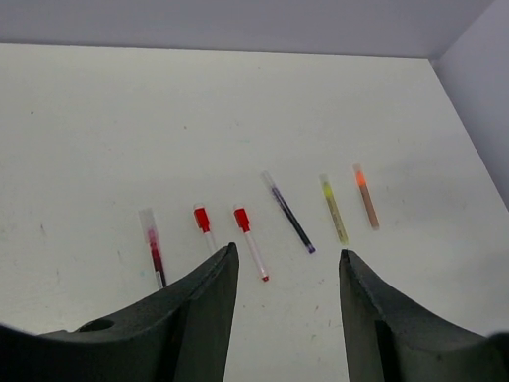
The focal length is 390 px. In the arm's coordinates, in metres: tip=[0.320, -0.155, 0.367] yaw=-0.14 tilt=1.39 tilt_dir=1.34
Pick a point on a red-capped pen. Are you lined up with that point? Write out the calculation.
Red-capped pen: pixel (239, 211)
Where the gripper would land if lowered vertically: (170, 359)
Gap right in the picture ≈ 0.059 m
Gap up in the picture ≈ 0.196 m
Picture right, in the arm's axes = (cos(yaw), sin(yaw)) = (cos(-0.14), sin(-0.14)) = (0.990, -0.140)
Picture up, in the arm's axes = (-sin(yaw), cos(yaw)) = (0.140, 0.990)
Move = gap right × picture right + gap up × picture up = 0.059 × (0.990, -0.140) + 0.196 × (0.140, 0.990) = (0.086, 0.186) m
Goal = tip + move = (0.320, -0.155) + (0.086, 0.186) = (0.406, 0.031) m
Distance to move = √(0.086² + 0.186²) = 0.205 m
Lined up (within 0.02 m)? 0.205 ≥ 0.02, so no
